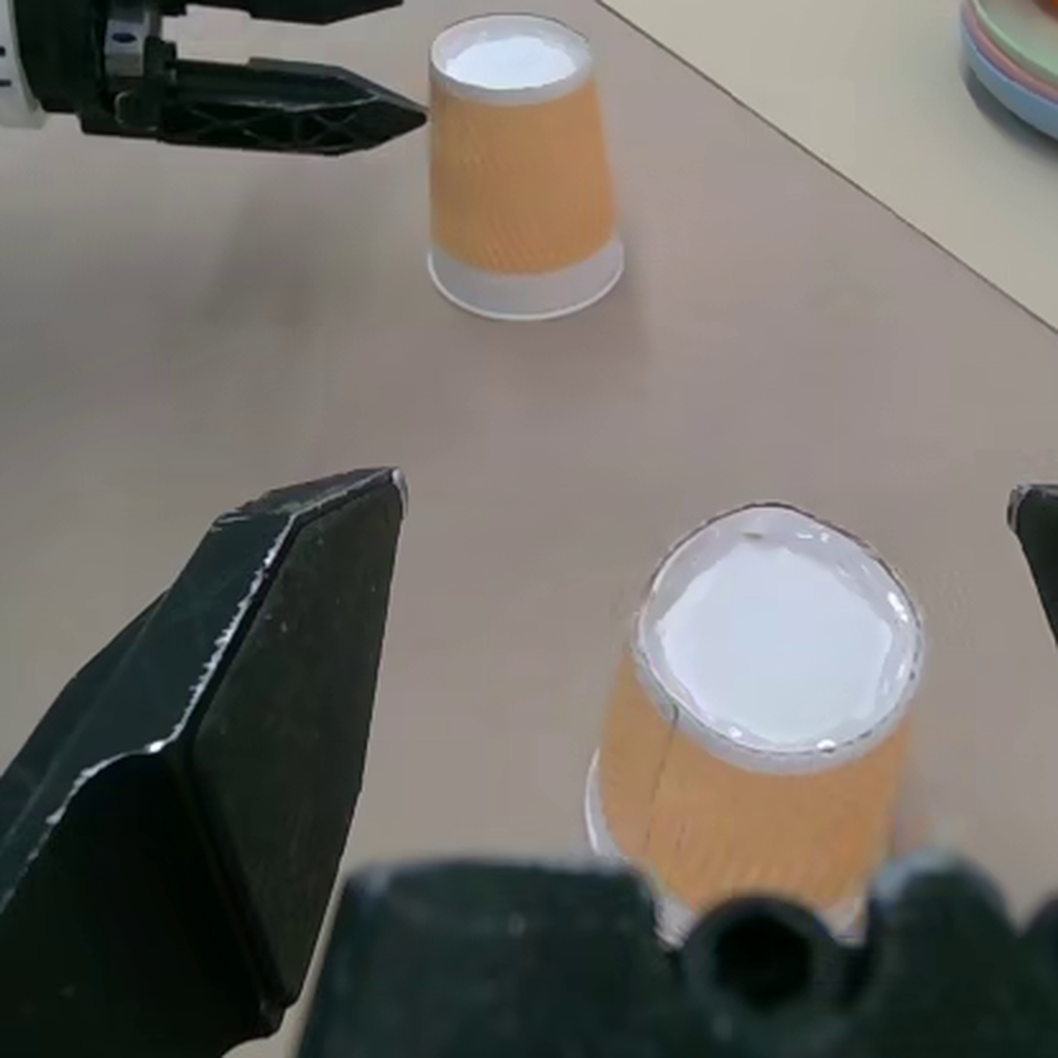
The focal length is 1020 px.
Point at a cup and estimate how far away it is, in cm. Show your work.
Location: (523, 205)
Edges: (526, 16), (526, 319)
Span in pixels = 319 − 16 = 303 px
Physical span ≈ 10.2 cm
Depth = focal length × physical span / span in pixels = 1020 × 10.2 / 303 = 34.3 cm
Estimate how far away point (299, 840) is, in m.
0.070
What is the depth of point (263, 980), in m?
0.065
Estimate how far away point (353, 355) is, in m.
0.347
